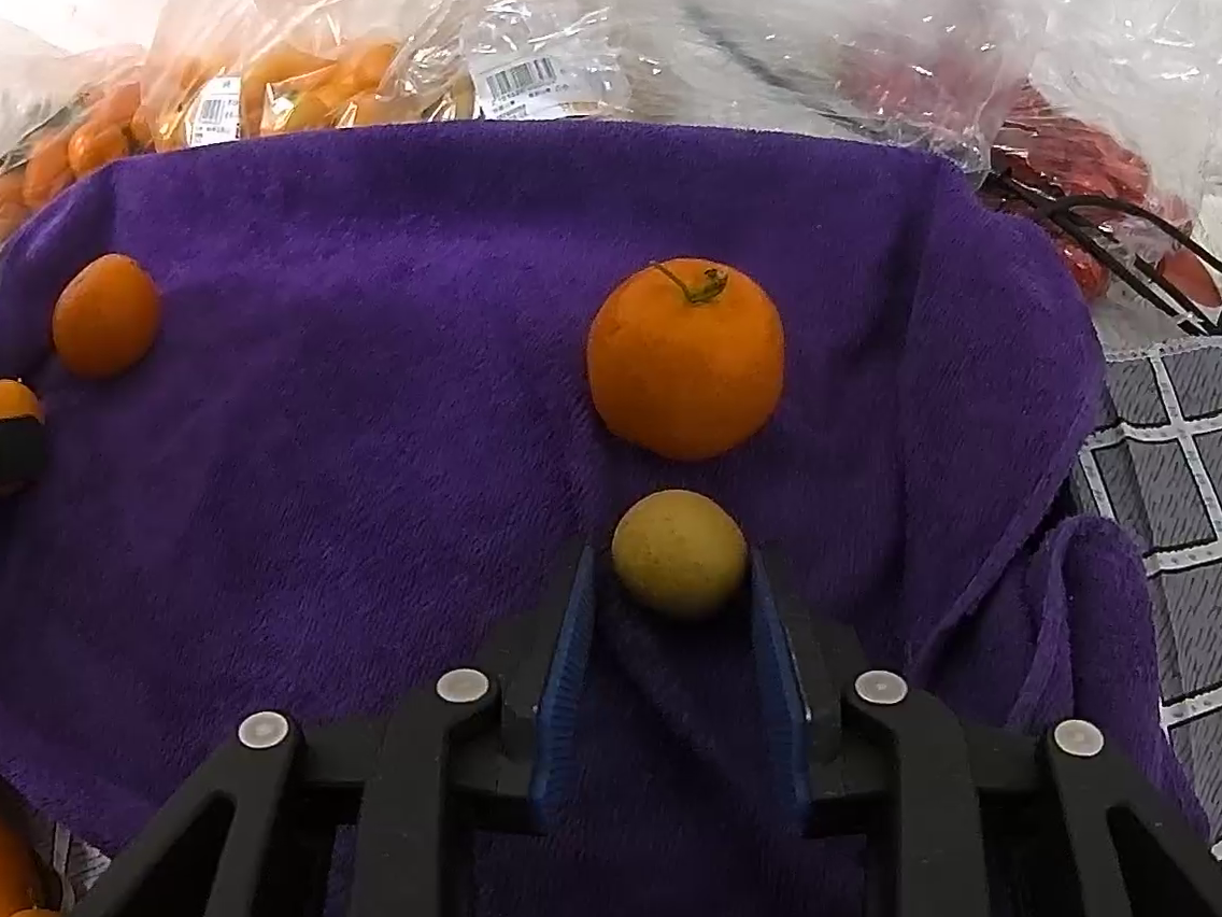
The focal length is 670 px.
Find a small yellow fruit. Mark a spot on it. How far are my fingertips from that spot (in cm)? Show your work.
Where the fingertips would meet: at (676, 577), depth ≈ 12.9 cm
Small yellow fruit: at (681, 551), depth ≈ 11.4 cm
Ahead = object depth - fingertip depth = 11.4 - 12.9 = -1.5 cm
Right of the fingertips ≈ 0.1 cm
Down from the fingertips ≈ -0.9 cm
Straight-line distance = sqrt(ahead^2 + right^2 + down^2) = sqrt((-1.5)^2 + 0.1^2 + (-0.9)^2) = 1.8 cm
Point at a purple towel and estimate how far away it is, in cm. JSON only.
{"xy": [401, 329], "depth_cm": 17.4}
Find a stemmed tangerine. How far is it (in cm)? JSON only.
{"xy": [684, 358], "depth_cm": 12.8}
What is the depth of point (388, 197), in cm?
19.4
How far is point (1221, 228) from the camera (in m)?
0.23
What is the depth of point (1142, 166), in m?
0.21
